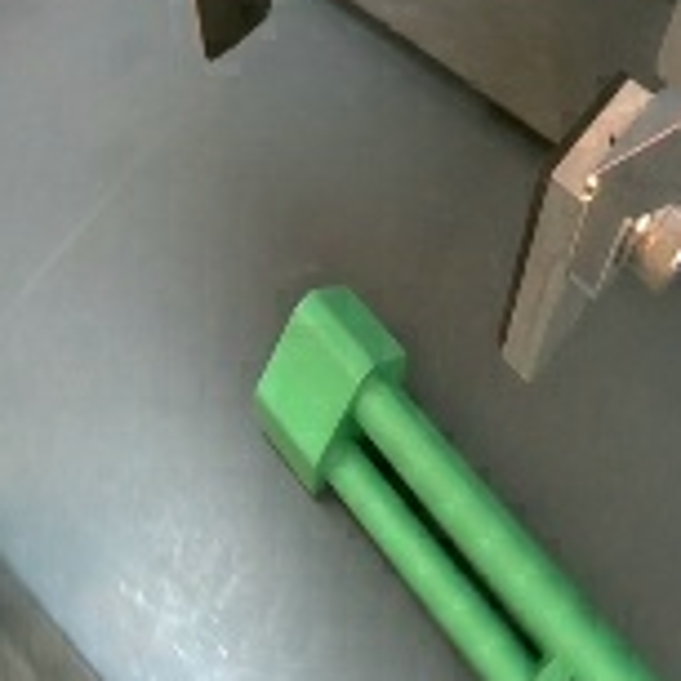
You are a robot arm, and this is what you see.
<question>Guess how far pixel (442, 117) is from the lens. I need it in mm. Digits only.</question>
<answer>277</answer>
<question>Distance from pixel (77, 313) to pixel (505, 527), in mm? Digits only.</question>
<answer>151</answer>
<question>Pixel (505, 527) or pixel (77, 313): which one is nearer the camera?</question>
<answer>pixel (505, 527)</answer>
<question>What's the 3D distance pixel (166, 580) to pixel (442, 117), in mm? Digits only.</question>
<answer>168</answer>
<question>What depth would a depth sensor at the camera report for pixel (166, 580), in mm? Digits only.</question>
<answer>204</answer>
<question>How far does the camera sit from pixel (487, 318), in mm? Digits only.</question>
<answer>241</answer>
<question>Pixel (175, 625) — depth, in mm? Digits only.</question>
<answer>200</answer>
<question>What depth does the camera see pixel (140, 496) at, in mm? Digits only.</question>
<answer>214</answer>
